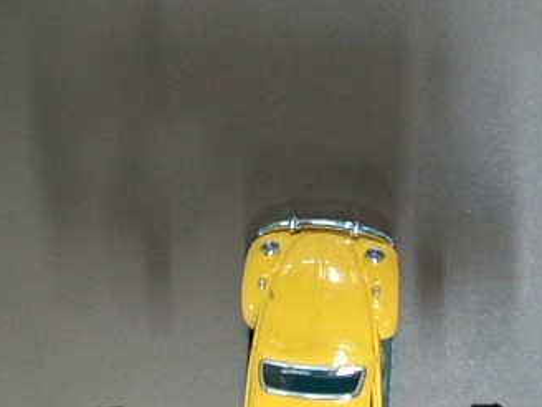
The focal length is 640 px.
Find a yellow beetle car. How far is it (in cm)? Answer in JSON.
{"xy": [323, 292], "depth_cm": 17.2}
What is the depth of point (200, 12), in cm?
19.6
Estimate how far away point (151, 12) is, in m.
0.197
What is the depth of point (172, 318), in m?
0.208
